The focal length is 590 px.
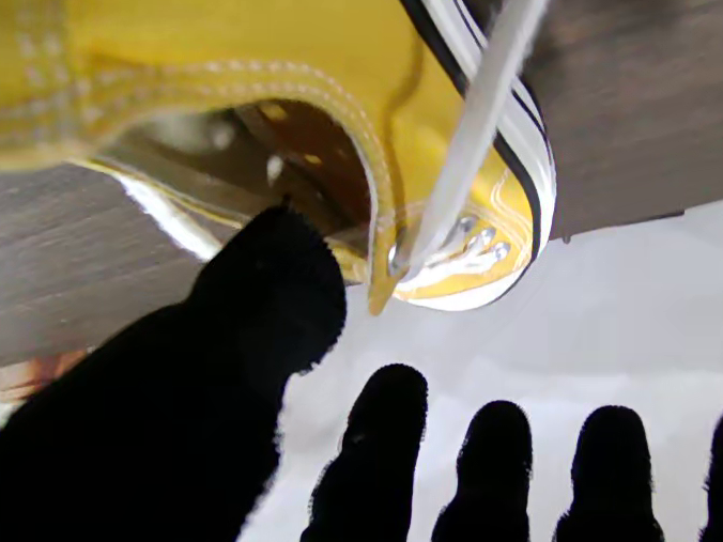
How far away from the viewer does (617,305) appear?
299 millimetres

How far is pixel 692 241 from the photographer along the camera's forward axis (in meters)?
0.285

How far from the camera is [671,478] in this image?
27.9 centimetres

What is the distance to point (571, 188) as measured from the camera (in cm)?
24.3

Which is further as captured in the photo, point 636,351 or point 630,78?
point 636,351

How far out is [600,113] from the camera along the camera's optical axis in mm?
182

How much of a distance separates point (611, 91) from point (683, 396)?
18.6 centimetres

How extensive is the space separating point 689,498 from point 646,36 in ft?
0.790

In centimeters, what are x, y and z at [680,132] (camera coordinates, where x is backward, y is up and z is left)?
(-19.8, 5.1, -11.6)

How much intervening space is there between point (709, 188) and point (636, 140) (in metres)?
0.078

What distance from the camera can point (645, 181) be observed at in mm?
238

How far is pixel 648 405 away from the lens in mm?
286

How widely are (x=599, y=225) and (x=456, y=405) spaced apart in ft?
0.428

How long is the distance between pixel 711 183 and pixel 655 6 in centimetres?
14.2

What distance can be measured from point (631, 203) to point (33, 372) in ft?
1.549

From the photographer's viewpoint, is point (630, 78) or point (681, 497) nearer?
point (630, 78)

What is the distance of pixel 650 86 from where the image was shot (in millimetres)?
168

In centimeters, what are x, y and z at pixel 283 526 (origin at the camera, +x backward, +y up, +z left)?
(-38.1, -16.3, 4.7)

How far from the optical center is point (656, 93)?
17.2 centimetres

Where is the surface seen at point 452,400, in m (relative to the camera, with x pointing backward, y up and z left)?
(-0.334, -0.075, -0.054)
